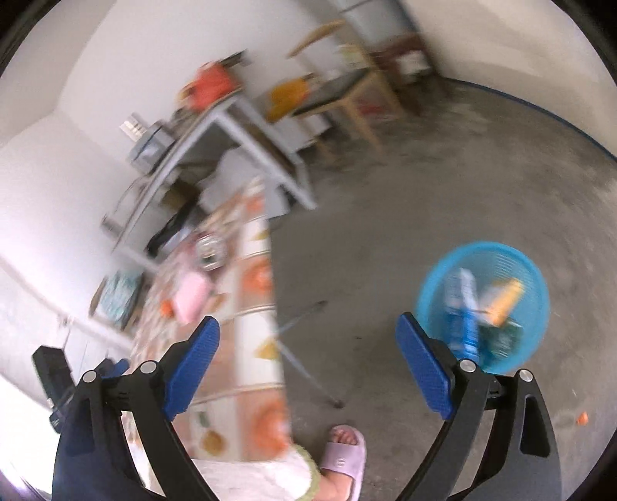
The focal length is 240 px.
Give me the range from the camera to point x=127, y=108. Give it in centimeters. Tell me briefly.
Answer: The camera sees point x=127, y=108 at a depth of 153.8 cm.
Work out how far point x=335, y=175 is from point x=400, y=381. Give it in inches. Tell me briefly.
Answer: The real-world distance between point x=335, y=175 and point x=400, y=381 is approximately 42.1 in.
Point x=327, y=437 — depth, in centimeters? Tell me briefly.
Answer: Point x=327, y=437 is at a depth of 52.5 cm.
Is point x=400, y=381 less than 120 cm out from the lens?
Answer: Yes.
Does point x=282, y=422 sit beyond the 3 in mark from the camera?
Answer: Yes.
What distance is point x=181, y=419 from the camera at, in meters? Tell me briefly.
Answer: The range from the camera to point x=181, y=419 is 0.217 m.
